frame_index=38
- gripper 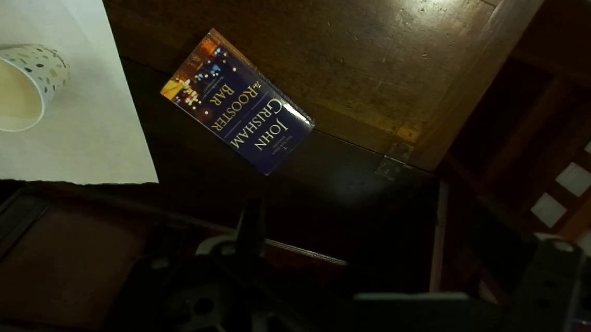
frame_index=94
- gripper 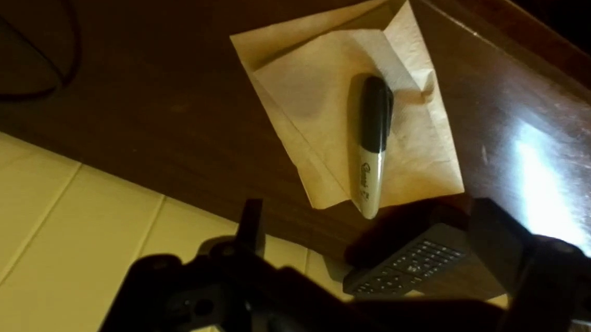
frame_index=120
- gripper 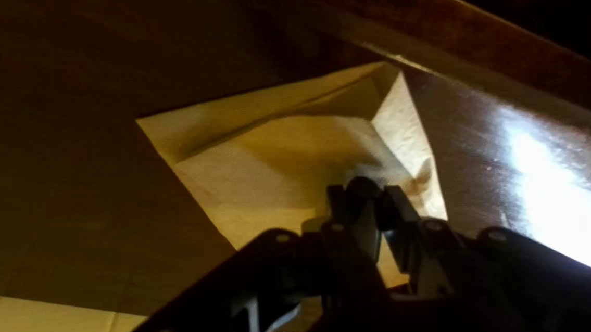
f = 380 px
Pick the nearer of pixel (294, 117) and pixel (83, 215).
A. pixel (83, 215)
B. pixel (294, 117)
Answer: B
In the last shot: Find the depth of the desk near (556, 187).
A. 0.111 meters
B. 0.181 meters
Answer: B
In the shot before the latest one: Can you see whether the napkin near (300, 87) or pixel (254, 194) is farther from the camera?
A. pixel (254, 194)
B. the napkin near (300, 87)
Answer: A
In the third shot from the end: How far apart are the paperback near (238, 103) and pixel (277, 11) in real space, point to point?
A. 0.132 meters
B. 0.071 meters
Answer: A
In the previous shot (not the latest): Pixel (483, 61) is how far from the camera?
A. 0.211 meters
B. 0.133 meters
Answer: A
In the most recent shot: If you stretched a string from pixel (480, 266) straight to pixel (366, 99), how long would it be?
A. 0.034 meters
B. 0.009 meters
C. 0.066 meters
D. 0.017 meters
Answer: C
